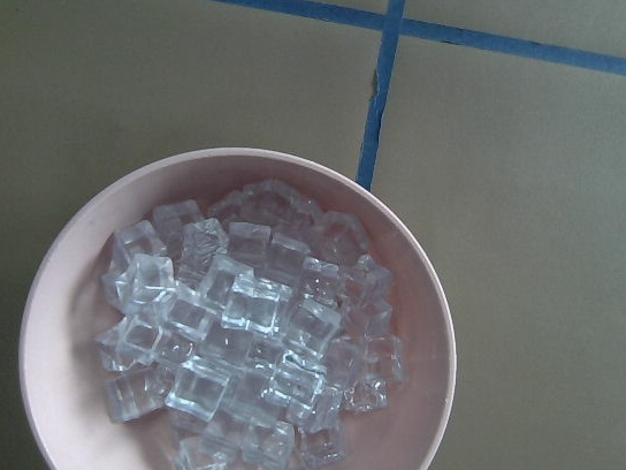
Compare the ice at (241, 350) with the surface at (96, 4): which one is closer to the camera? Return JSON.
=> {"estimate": "ice at (241, 350)"}
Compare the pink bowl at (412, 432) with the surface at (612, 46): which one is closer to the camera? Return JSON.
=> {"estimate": "pink bowl at (412, 432)"}
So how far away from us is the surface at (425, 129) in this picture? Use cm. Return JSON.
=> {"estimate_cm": 33.7}
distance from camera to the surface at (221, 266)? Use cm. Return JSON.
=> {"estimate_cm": 27.5}
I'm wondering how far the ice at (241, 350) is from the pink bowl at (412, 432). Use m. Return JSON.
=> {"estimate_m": 0.099}
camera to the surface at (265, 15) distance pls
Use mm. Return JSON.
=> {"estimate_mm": 334}
